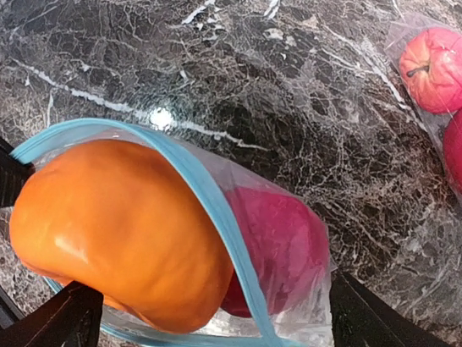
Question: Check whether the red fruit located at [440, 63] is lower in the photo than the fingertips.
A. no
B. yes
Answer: A

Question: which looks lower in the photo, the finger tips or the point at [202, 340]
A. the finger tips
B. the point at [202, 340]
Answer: B

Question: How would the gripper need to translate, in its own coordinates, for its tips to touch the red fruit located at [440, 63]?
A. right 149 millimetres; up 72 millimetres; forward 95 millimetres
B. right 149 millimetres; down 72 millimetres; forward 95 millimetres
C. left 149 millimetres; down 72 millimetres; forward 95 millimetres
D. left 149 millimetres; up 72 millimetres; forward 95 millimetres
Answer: A

